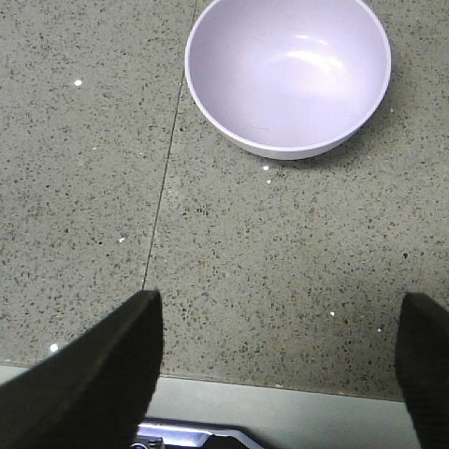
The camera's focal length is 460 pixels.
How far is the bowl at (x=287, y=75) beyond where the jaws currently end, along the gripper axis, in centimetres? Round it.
Still 26 cm.

